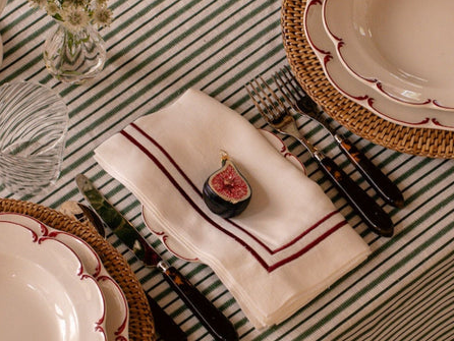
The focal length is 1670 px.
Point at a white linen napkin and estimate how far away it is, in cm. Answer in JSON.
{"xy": [253, 238], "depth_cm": 162.3}
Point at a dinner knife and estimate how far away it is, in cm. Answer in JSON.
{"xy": [159, 264], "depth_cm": 163.0}
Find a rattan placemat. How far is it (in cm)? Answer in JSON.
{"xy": [436, 134], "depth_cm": 167.6}
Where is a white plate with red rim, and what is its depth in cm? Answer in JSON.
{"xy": [429, 112], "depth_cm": 166.3}
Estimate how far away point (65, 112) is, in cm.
167.6
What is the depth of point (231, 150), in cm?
167.7
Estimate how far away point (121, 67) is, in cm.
174.4
